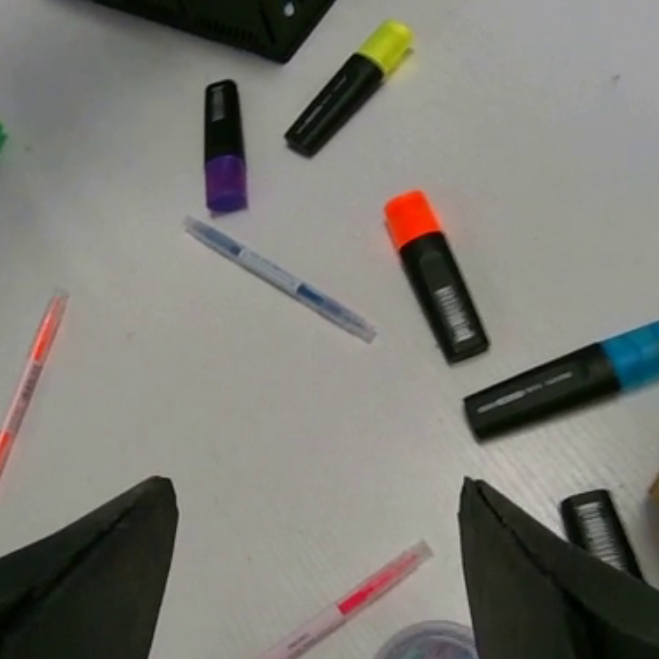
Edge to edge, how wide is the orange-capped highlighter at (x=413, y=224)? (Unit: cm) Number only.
2.5
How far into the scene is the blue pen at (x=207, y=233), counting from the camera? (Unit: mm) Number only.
435
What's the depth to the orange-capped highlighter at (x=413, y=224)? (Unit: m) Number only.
0.385
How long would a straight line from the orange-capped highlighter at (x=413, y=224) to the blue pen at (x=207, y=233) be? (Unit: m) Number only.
0.135
